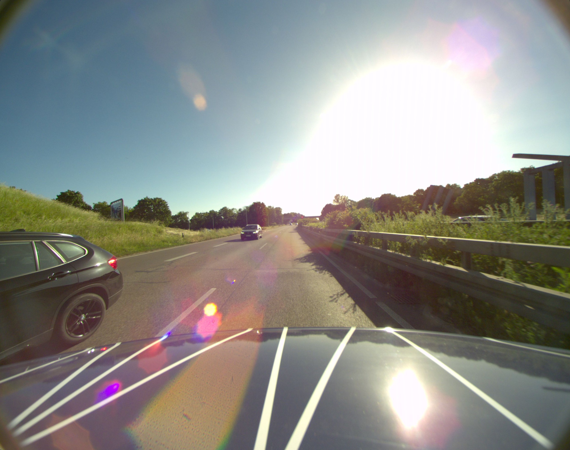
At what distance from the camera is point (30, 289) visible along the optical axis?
2763mm

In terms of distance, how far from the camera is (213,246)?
16.0 metres

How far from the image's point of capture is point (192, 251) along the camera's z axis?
13.1 m

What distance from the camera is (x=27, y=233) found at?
10938 mm

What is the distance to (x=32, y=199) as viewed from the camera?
778 inches

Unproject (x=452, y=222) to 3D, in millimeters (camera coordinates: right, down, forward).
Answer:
(4764, -128, 5719)

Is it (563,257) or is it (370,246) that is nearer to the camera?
(563,257)

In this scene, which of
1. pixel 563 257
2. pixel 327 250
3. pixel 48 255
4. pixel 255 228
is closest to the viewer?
pixel 48 255

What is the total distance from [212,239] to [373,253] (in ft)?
68.6

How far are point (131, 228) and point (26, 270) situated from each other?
62.9 ft

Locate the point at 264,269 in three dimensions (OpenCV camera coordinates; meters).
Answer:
(-0.81, 1.57, 7.39)

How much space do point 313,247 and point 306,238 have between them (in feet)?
25.8

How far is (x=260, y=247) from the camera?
14.7m

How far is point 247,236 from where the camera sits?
67.2 feet

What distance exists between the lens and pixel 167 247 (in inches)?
602

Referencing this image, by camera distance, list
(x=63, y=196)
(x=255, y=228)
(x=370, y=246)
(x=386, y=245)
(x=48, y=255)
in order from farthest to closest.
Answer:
(x=63, y=196) > (x=255, y=228) > (x=370, y=246) > (x=386, y=245) > (x=48, y=255)

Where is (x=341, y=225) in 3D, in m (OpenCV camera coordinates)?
(2.87, -0.08, 10.38)

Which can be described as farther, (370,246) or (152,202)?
(152,202)

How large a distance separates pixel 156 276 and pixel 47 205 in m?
23.9

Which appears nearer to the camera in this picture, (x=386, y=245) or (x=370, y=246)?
(x=386, y=245)

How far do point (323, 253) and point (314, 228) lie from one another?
8572 mm

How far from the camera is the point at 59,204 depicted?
20.6 metres

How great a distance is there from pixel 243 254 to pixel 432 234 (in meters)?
9.01
